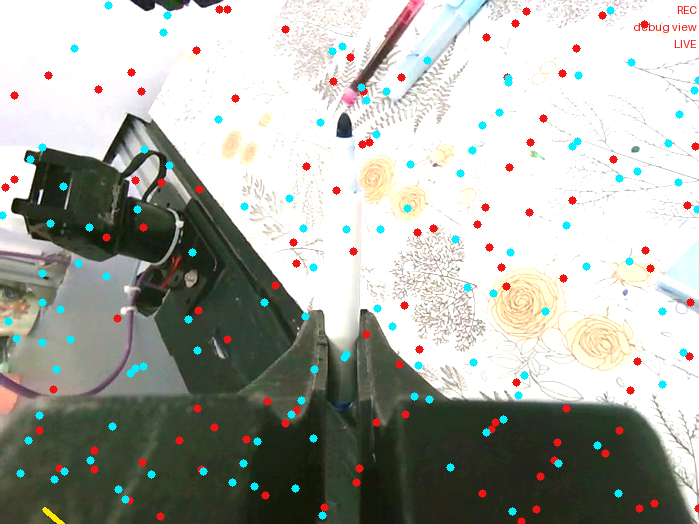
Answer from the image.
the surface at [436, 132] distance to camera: 300 millimetres
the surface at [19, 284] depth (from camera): 705 millimetres
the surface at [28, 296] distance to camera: 710 millimetres
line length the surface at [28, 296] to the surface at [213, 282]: 494 millimetres
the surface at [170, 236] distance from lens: 458 millimetres
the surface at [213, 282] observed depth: 426 millimetres
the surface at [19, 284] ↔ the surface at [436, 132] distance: 742 millimetres
